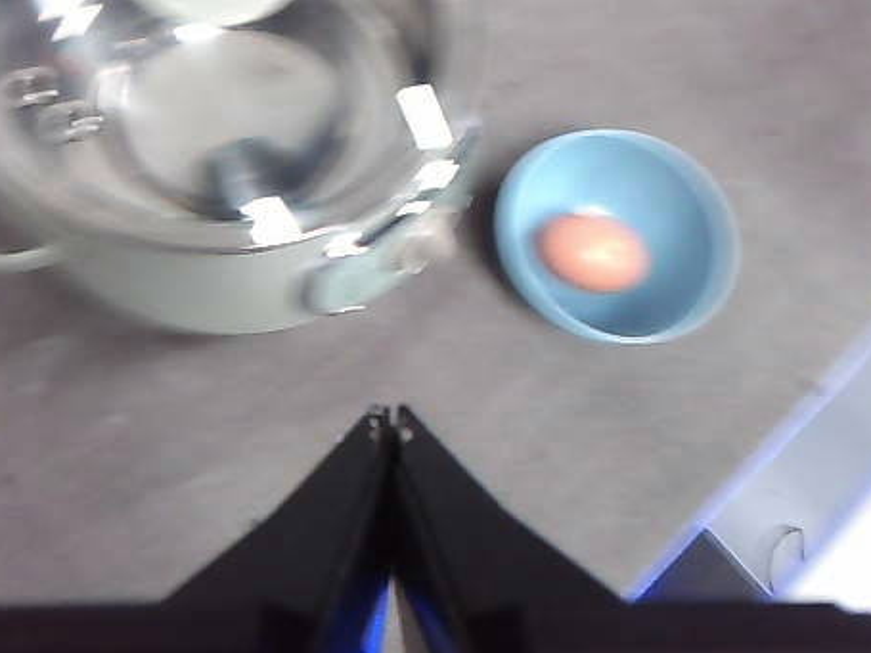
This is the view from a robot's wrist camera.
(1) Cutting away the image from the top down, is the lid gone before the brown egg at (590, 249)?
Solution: Yes
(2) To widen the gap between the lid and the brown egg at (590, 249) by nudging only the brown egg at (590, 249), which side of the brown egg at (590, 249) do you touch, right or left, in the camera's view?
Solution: Left
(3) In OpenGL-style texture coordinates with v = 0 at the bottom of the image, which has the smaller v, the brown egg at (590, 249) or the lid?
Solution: The brown egg
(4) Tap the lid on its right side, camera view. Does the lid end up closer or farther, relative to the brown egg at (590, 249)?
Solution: Farther
